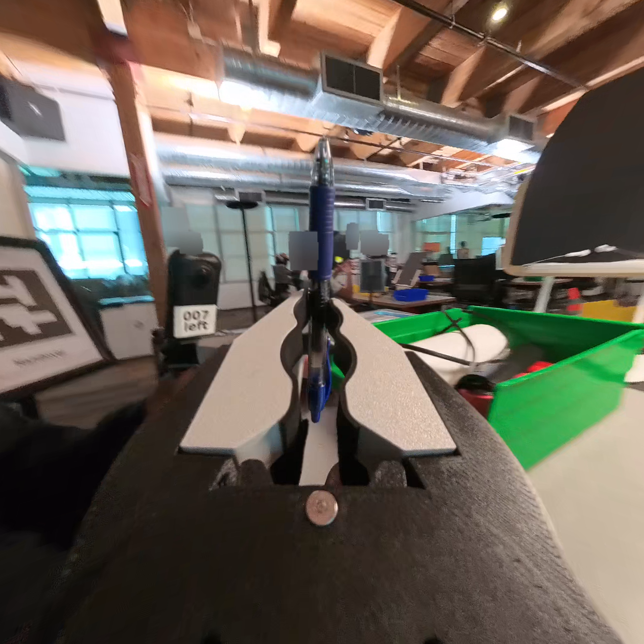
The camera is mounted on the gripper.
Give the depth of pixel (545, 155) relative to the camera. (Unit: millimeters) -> 590
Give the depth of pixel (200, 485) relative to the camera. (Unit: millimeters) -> 57
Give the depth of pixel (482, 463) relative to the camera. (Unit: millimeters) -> 63
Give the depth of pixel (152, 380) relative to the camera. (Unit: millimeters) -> 2797
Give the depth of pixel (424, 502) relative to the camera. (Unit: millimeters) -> 52
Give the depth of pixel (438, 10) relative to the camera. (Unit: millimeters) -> 2249
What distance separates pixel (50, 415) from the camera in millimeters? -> 2178
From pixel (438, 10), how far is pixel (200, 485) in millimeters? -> 3564
